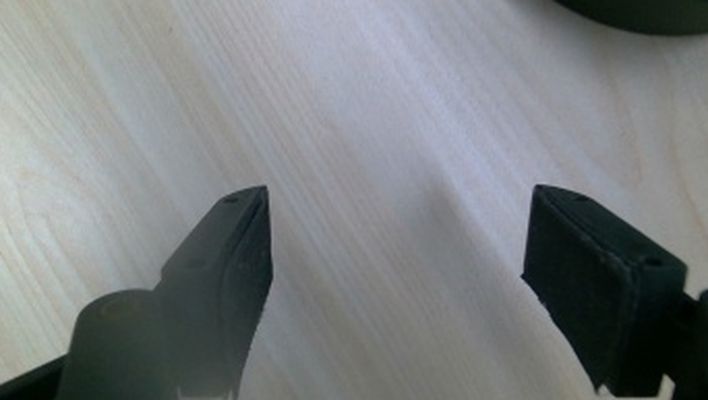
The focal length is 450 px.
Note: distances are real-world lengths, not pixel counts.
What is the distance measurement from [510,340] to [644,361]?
8.5cm

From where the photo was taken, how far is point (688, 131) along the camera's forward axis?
0.145 meters

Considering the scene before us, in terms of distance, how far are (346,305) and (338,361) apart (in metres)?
0.019

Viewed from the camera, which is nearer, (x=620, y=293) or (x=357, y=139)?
(x=620, y=293)

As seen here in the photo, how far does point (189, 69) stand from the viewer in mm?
143

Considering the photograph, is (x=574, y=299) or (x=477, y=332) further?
(x=477, y=332)

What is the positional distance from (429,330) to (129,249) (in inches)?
4.02

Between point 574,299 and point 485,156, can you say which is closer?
point 574,299

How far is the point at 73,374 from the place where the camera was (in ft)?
0.183

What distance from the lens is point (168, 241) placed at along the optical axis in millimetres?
147

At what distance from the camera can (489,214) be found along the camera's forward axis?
0.483 feet

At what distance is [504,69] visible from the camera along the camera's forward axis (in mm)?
143

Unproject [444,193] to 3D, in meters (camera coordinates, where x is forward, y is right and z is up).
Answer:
(0.147, 0.029, 0.002)

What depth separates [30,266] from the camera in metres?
0.147

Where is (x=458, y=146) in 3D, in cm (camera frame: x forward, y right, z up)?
(14.5, 3.4, 1.7)

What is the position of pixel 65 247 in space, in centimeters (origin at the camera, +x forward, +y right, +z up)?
(14.7, -9.4, -1.5)

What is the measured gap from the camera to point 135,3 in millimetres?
141

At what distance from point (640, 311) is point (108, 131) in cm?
14.9

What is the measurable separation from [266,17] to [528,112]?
0.090 metres

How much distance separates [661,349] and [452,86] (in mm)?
97

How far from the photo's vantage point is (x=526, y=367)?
152 mm
